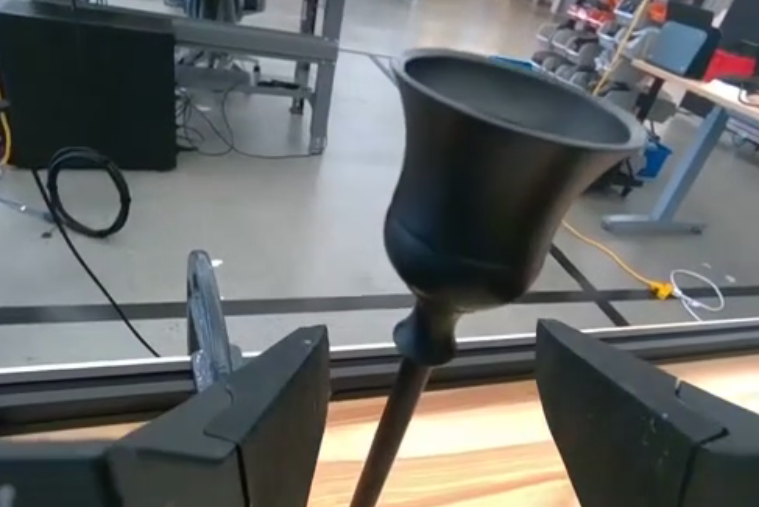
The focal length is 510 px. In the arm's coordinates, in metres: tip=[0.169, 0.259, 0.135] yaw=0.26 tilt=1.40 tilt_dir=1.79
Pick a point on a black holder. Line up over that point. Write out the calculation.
Black holder: pixel (488, 206)
Spot straight below the gripper: (437, 345)
Gap right in the picture ≈ -0.008 m, after correcting for the viewing angle (in raw pixels, the point is right of the landing spot)
Gap up in the picture ≈ -0.028 m, after correcting for the viewing angle (in raw pixels, the point is above the landing spot)
Picture right, in the arm's axes = (cos(yaw), sin(yaw)) = (cos(0.26), sin(0.26)) = (0.966, 0.257)
Picture up, in the arm's axes = (-sin(yaw), cos(yaw)) = (-0.257, 0.966)
Move = gap right × picture right + gap up × picture up = -0.008 × (0.966, 0.257) + (-0.028) × (-0.257, 0.966) = (-0.001, -0.029) m
Target = tip + move = (0.169, 0.259) + (-0.001, -0.029) = (0.168, 0.230) m
Distance to move = √((-0.001)² + (-0.029)²) = 0.029 m
Lined up before the move (within 0.02 m)? 0.029 ≥ 0.02, so no
